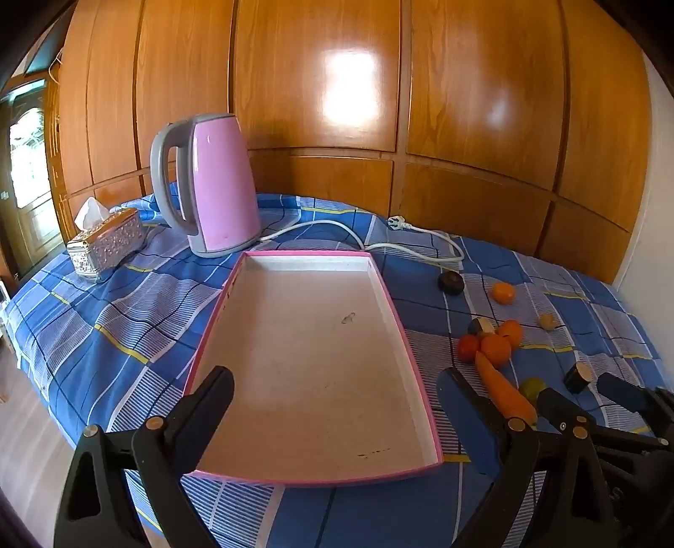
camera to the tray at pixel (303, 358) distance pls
241 millimetres.
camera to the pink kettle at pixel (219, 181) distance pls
345 millimetres.
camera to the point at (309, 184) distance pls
532 millimetres.
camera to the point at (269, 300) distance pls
311 millimetres.
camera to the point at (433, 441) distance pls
151 millimetres.
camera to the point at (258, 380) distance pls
215 millimetres.
